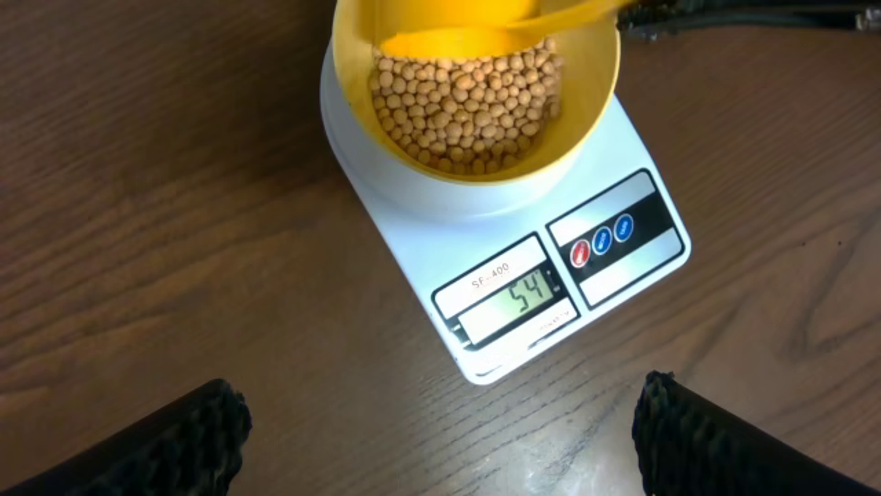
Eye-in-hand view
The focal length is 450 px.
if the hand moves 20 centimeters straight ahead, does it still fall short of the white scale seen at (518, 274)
no
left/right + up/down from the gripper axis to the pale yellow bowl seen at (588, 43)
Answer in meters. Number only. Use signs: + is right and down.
(+0.065, -0.067)
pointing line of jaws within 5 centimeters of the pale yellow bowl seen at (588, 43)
no
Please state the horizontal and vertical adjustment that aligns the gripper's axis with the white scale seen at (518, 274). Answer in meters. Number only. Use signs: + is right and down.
(+0.041, +0.048)
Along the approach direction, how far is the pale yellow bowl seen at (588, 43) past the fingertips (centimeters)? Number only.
15.0
